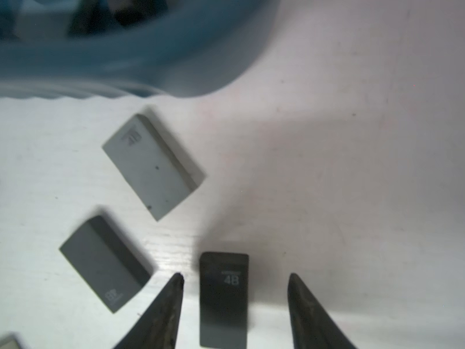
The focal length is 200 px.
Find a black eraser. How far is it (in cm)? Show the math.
Pixel: (223, 268)
Edge pixels: (200, 300), (247, 301)
Span in pixels = √((247 − 200)² + (301 − 300)²) = 47 px
Real span ≈ 2.4 cm
Distance from the camera = focal length × real span ÷ span in pixels = 200 × 2.4 ÷ 47 = 10.2 cm
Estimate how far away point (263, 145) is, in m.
0.098
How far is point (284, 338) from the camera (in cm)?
10.8
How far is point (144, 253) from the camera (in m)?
0.110
